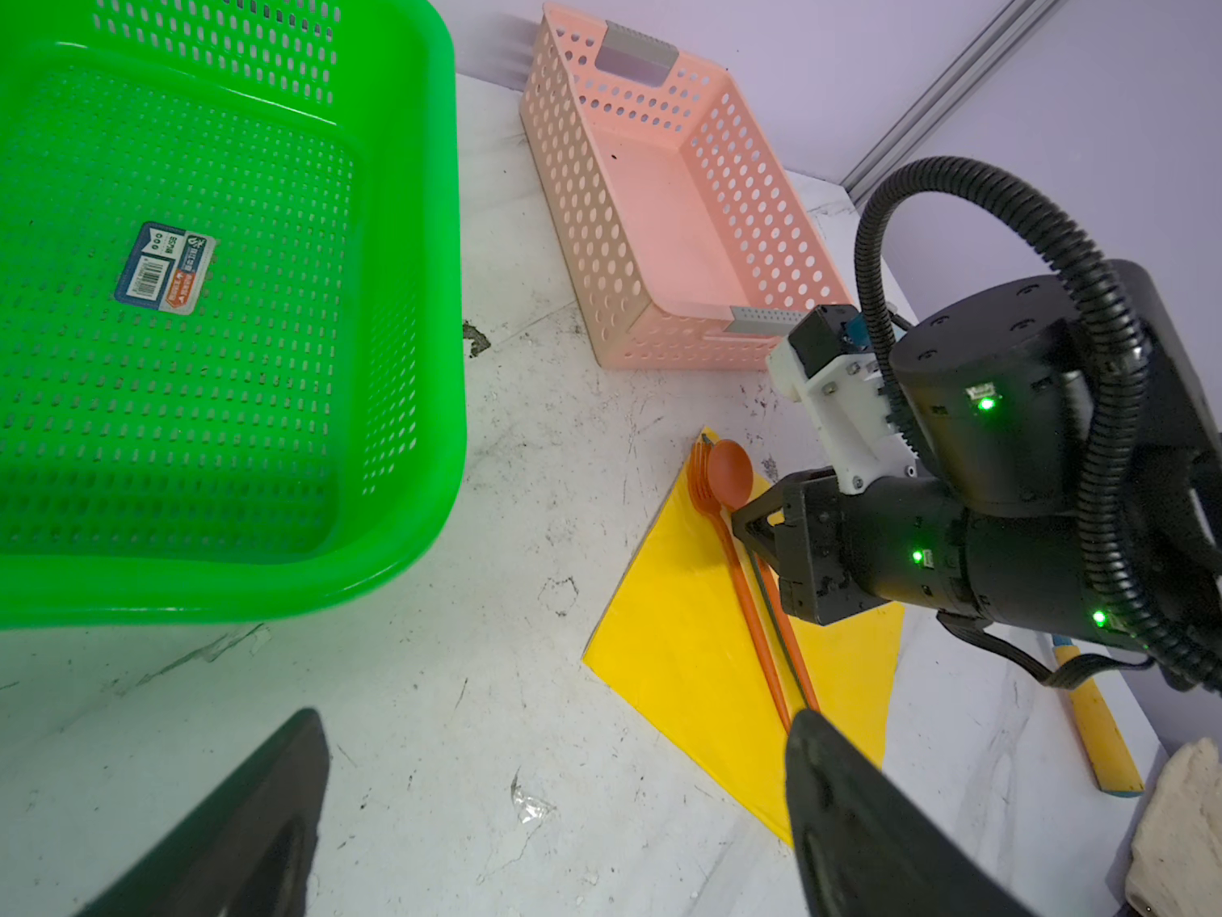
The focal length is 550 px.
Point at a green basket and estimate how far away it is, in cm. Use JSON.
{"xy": [73, 454], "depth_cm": 24.1}
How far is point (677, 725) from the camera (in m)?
0.304
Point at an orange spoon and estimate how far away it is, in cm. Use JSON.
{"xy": [730, 471], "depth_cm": 38.0}
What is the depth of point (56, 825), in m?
0.193
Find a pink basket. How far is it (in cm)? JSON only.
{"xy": [698, 259], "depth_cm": 51.2}
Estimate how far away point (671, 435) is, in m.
0.401
